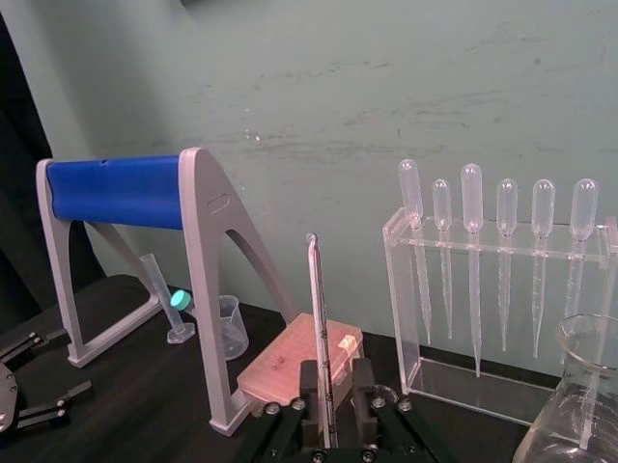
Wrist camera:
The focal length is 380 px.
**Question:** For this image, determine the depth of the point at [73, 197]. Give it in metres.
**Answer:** 0.454 metres

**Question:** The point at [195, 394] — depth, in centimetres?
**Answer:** 45.0 centimetres

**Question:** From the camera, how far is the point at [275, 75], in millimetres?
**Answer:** 687 millimetres

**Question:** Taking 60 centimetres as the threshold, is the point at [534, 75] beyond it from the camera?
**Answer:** nope

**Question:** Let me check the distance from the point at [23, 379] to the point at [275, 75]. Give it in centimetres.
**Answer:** 62.3 centimetres

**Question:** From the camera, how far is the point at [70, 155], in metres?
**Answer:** 1.248 metres

